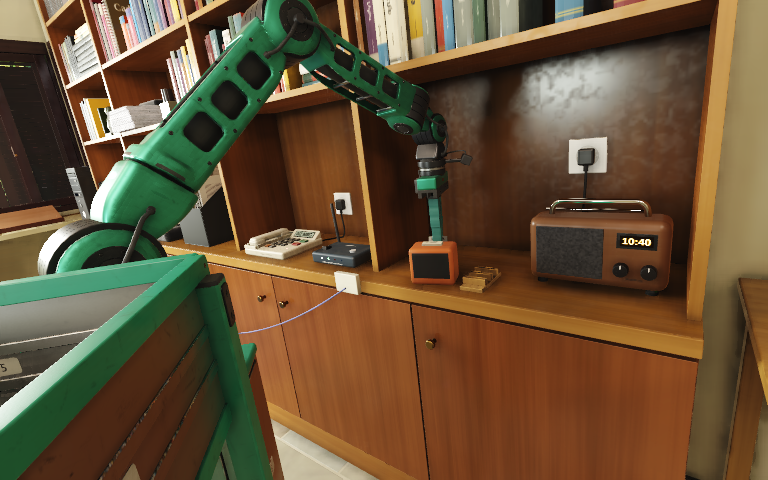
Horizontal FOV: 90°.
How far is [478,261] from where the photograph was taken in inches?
42.08

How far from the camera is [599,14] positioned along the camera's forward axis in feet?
2.052

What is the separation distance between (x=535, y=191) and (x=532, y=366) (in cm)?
47.3

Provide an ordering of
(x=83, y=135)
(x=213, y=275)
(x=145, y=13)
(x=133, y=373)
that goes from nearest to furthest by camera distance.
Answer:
1. (x=133, y=373)
2. (x=213, y=275)
3. (x=145, y=13)
4. (x=83, y=135)

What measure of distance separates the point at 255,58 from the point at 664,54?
821 mm

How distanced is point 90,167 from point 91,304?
233.6 cm

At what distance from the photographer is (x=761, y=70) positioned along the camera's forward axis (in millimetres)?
739

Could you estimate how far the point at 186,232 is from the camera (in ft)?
5.553

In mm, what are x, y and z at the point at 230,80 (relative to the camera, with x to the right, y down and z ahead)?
(-222, -231, 557)

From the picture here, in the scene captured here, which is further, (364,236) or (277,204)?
(277,204)

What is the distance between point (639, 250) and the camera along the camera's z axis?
0.744 m

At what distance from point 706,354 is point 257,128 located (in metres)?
1.570

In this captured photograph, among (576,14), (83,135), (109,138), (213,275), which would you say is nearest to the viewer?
(213,275)

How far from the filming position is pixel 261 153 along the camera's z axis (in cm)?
153.3

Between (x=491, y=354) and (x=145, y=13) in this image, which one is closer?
(x=491, y=354)

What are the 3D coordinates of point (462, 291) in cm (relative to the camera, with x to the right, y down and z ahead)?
(18.2, 11.9, 89.1)

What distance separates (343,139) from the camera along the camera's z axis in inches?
54.92

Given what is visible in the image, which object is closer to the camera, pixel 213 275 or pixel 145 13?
pixel 213 275

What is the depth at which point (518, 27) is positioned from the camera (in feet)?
2.377

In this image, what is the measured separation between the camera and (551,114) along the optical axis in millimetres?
966

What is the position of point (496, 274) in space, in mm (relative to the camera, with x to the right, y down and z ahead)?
(271, 83, 928)

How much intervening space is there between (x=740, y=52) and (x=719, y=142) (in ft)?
1.093

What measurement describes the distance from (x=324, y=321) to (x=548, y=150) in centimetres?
79.9
